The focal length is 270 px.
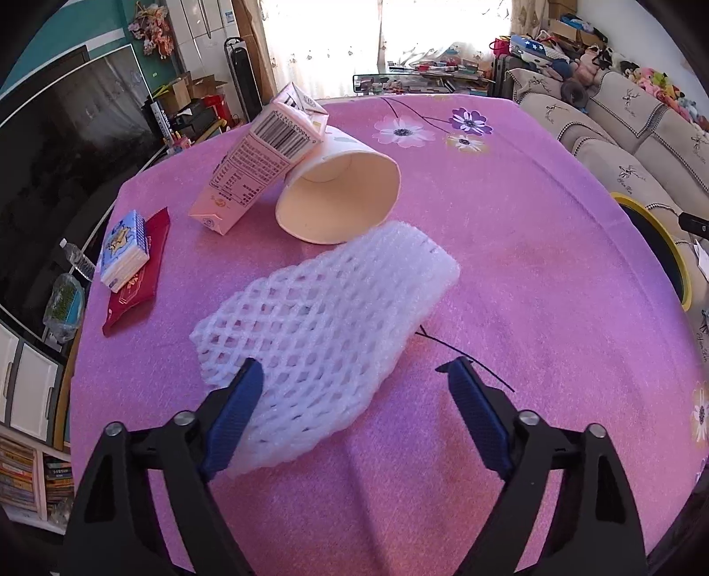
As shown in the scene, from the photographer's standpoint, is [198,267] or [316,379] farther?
[198,267]

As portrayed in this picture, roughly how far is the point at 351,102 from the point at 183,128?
165.2 cm

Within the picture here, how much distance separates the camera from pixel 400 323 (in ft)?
0.390

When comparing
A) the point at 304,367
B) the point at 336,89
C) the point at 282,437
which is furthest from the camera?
the point at 336,89

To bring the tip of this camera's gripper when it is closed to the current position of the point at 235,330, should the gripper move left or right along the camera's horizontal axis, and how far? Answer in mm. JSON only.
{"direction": "left", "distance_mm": 59}

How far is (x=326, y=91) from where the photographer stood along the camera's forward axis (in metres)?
2.082

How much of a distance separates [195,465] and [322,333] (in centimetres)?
8.4

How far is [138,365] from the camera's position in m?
0.146

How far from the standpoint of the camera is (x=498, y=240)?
17.6 cm

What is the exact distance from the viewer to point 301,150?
14.4 centimetres

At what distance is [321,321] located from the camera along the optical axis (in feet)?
0.426

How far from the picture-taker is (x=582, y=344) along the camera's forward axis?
12.5 centimetres

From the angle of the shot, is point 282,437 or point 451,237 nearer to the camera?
point 282,437

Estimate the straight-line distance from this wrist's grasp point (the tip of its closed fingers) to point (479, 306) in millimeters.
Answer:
82

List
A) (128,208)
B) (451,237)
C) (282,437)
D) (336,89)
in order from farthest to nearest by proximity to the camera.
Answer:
1. (336,89)
2. (128,208)
3. (451,237)
4. (282,437)

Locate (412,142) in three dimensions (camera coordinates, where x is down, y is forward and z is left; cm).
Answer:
(-16.3, 26.1, -6.6)

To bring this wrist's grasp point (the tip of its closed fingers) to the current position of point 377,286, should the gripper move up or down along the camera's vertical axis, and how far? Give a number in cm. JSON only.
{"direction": "up", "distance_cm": 3.7}

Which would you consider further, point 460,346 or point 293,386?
point 460,346

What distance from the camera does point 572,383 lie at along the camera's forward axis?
114 mm

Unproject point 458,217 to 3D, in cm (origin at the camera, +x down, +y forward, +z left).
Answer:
(-5.7, 19.1, -8.1)

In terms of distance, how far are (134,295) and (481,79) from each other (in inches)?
107.70

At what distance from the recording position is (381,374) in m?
0.114

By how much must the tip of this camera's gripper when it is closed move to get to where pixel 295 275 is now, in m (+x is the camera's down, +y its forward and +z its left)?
(-0.043, 0.012, 0.030)

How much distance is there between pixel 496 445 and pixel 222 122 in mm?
2210

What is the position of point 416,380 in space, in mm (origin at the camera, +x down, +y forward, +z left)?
(45, 131, -33)

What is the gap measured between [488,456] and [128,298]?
26.4 centimetres

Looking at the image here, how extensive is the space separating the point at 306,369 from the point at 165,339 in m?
0.117
